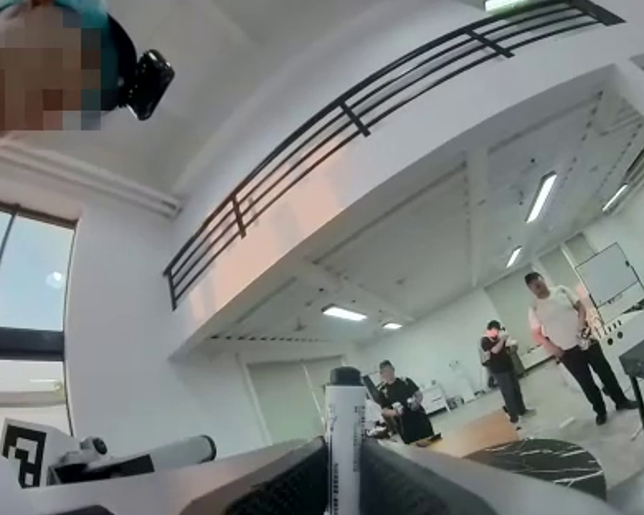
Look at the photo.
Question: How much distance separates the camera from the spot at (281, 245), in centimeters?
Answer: 215.5 centimeters

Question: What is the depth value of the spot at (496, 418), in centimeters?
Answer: 169.7 centimeters

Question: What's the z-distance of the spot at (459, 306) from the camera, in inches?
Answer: 229.1 inches

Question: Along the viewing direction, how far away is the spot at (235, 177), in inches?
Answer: 135.0 inches

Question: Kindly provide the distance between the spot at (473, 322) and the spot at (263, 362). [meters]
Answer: 5.142 meters

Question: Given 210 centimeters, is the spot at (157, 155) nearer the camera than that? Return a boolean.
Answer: false

